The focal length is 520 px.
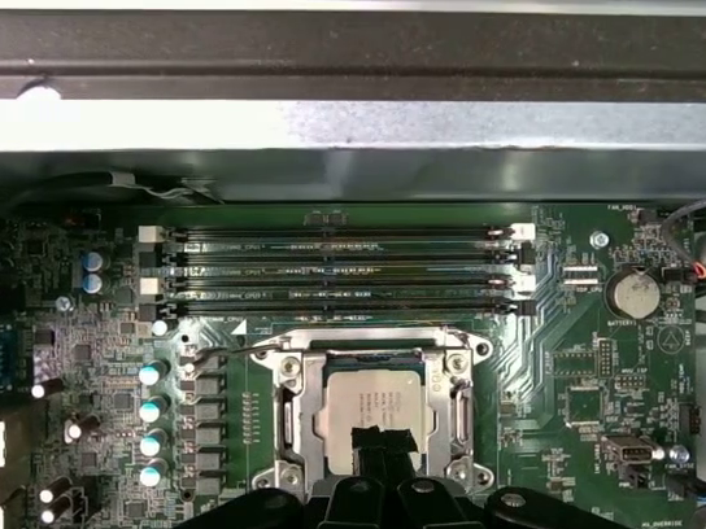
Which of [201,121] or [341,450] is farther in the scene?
[341,450]

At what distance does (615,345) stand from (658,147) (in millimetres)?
175

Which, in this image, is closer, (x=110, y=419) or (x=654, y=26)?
(x=654, y=26)

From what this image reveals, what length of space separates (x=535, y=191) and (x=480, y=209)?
28 mm

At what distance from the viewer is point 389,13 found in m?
0.067

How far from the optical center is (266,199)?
0.210 metres

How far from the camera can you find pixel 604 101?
0.233 feet

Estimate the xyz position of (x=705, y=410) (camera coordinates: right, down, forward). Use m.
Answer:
(0.165, 0.069, 0.241)

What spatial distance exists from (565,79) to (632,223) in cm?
18.0

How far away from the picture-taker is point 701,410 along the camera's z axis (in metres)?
0.241

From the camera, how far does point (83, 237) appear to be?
0.213m

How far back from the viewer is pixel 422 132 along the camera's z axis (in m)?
0.070

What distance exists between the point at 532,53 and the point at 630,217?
0.183 meters

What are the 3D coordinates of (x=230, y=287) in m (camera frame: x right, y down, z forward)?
(-0.051, 0.009, 0.214)

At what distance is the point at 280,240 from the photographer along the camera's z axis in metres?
0.215

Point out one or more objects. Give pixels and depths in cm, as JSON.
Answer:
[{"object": "coin battery", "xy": [635, 294], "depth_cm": 21.8}, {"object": "case wall", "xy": [351, 52], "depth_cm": 6.7}, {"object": "cpu cover", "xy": [292, 406], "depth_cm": 21.2}]

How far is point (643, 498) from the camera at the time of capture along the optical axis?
0.226 m
